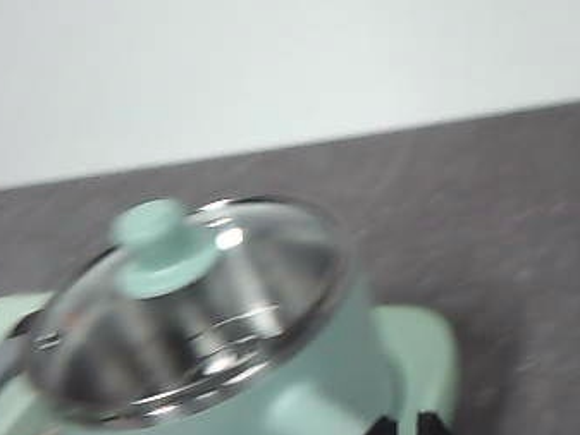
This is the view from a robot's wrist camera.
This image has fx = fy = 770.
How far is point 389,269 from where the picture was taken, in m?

0.592

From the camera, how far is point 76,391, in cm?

36.4

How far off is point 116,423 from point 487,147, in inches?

19.2

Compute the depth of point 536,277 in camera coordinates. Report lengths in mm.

516

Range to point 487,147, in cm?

70.7

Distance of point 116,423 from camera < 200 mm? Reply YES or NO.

NO

